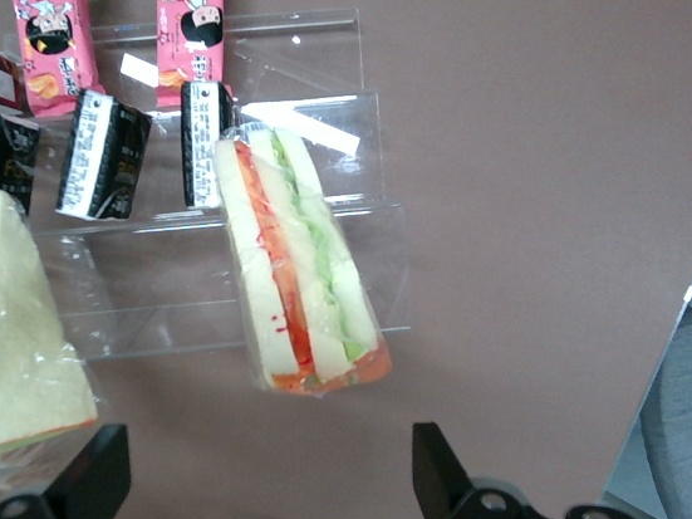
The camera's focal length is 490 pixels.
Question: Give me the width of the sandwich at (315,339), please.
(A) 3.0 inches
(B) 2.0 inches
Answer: B

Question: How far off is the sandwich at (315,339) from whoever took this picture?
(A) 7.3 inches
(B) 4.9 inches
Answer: A

